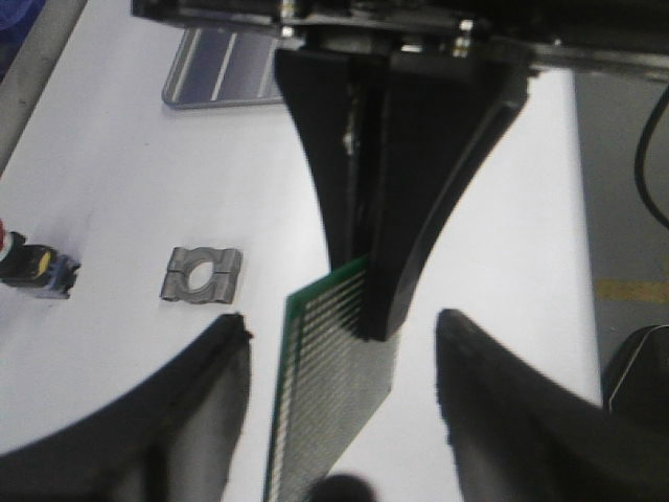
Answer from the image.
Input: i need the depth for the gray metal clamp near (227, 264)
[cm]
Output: 34.5 centimetres.
